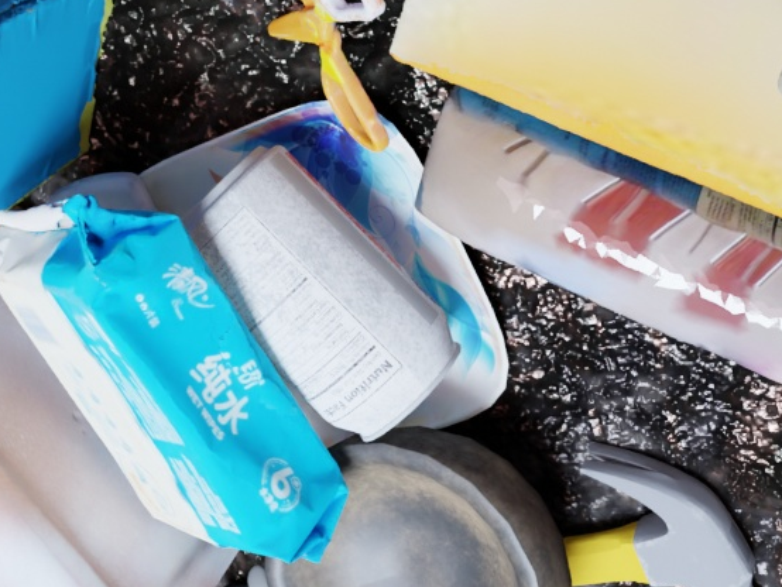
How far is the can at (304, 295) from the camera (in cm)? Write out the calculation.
Endpoints: (212, 188), (422, 403)
True span ≈ 14.4 cm
Span in the image = sqrt((422 - 212)^2 + (403 - 188)^2) = 301 px
Focal length ≈ 1300 px
Depth = focal length * true span / span in the image = 1300 * 14.4 / 301 = 62.2 cm
